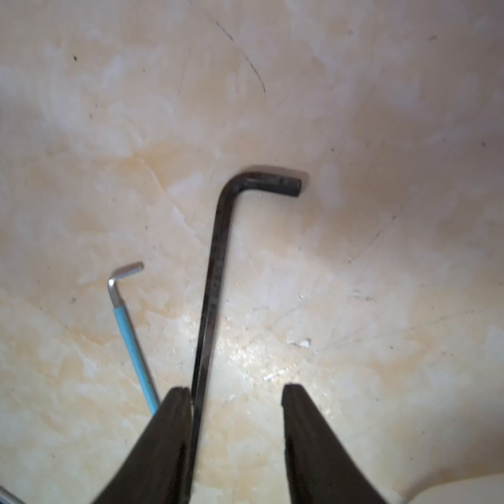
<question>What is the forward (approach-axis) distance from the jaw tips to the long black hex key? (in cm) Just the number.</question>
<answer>10.3</answer>
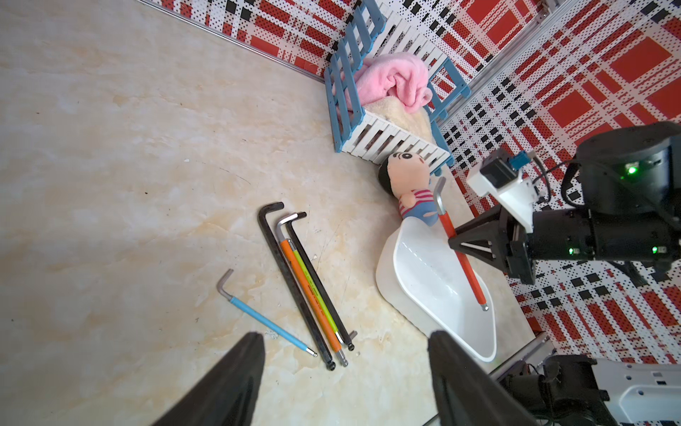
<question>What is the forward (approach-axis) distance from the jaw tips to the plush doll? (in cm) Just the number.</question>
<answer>42.0</answer>
